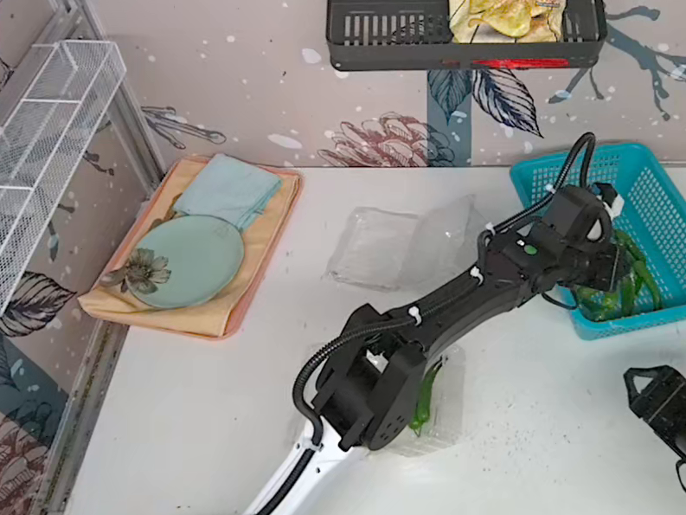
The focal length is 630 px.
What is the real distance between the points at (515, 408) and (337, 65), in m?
0.567
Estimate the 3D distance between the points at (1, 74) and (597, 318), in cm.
89.1
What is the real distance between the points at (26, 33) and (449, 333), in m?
0.771
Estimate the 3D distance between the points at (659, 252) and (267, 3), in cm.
77.4
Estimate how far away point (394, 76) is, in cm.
112.1
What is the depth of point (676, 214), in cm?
104.1
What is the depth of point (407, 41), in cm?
107.0
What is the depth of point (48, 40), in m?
0.908
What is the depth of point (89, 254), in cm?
108.5
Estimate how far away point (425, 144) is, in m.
1.230
